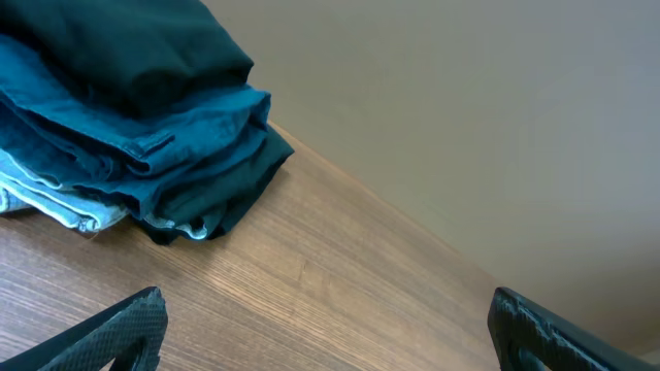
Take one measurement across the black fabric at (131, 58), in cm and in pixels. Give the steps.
Physical size ≈ 17.0 cm
Edge pixels: (43, 58), (249, 58)
Apparent size = 249 - 43 = 206 px
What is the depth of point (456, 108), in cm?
56.2
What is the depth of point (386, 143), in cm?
61.2
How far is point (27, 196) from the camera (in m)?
0.214
